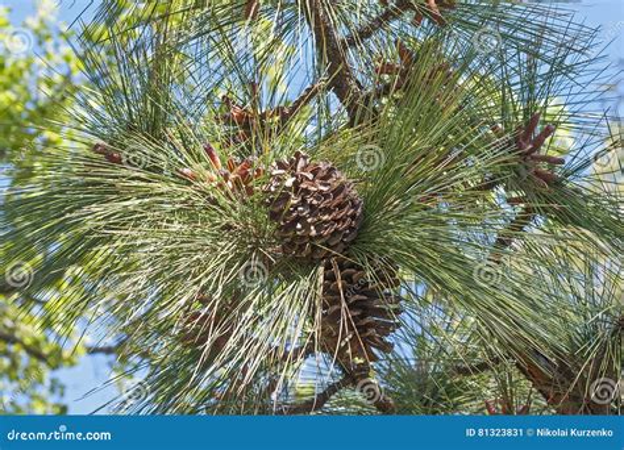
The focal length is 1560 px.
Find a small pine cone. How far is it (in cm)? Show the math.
Position in the image: (358, 311)
Edge pixels: (356, 263), (358, 362)
Size in pixels = √((358 - 356)² + (362 - 263)²) = 99 px
True size ≈ 9.7 cm
Distance from the camera = focal length · true size / size in pixels = 1560 · 9.7 / 99 = 152.8 cm
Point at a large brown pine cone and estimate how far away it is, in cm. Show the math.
Position in the image: (312, 208)
Edge pixels: (287, 161), (337, 253)
Size in pixels = √((337 - 287)² + (253 - 161)²) = 105 px
True size ≈ 10.3 cm
Distance from the camera = focal length · true size / size in pixels = 1560 · 10.3 / 105 = 153.0 cm
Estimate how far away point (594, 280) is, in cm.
175.8
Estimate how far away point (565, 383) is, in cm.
165.6
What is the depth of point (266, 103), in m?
1.683
